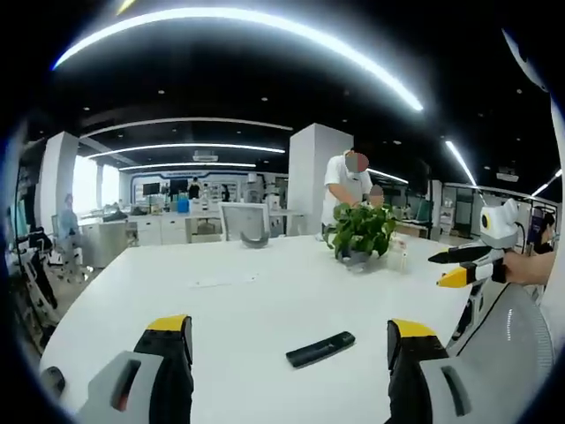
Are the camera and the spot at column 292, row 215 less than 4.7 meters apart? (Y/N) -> Y
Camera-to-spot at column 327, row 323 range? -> ~0.4 meters
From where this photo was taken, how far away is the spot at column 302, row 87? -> ~2.2 meters
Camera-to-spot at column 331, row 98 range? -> ~2.4 meters
